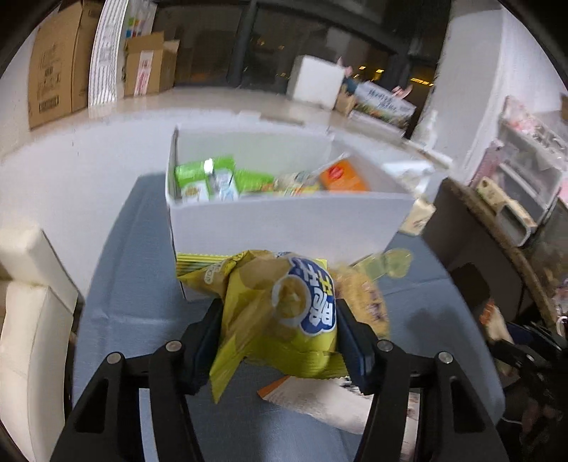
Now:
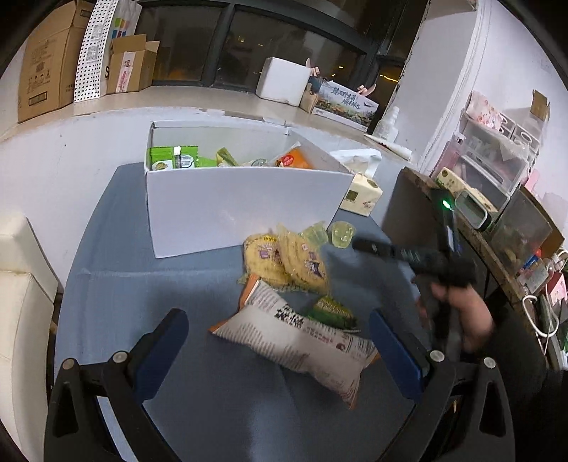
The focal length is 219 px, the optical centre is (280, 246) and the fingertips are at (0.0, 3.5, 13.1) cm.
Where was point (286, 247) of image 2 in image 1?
[348, 289]
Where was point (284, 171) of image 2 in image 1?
[342, 199]
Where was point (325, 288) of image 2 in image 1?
[387, 331]
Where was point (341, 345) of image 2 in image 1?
[409, 411]
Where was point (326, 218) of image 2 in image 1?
[383, 245]
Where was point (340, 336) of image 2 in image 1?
[409, 400]
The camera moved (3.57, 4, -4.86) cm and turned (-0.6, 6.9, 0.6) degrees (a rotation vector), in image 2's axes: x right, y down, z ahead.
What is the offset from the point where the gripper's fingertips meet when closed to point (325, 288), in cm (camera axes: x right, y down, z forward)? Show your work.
Match in image 1: (387, 331)
Lens distortion: too large to triangulate
Estimated depth ~ 27.2 cm
Right of the camera ~ 5.8 cm
Down from the camera ~ 5.3 cm
From the fingertips = (right, down, depth) - fingertips = (5.8, 5.3, 27.2) - (0.0, 3.5, 13.1) = (5.8, 1.8, 14.1) cm
Would closing now pinch that exact spot? no
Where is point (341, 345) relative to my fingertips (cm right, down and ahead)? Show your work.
Match in image 1: (409, 411)
Lens distortion: too large to triangulate
Estimated depth ~ 17.5 cm
Right of the camera ~ 5.4 cm
Down from the camera ~ 8.9 cm
From the fingertips = (right, down, depth) - fingertips = (5.4, 8.9, 17.5) - (0.0, 3.5, 13.1) = (5.4, 5.4, 4.4) cm
Would closing now pinch that exact spot? no
